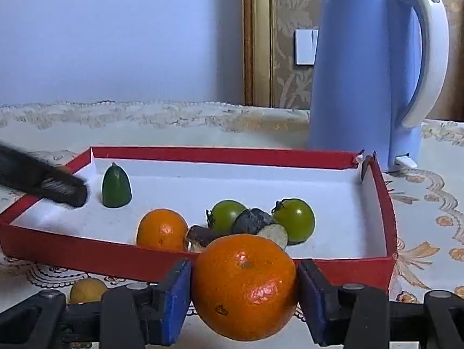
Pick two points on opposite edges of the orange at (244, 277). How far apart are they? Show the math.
Real span ≈ 3.6 cm
Opposite edges: (244, 234), (244, 340)
Apparent span = 340 − 234 = 106 px
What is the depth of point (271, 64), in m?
0.975
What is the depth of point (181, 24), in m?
1.026
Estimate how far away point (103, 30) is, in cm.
103.2
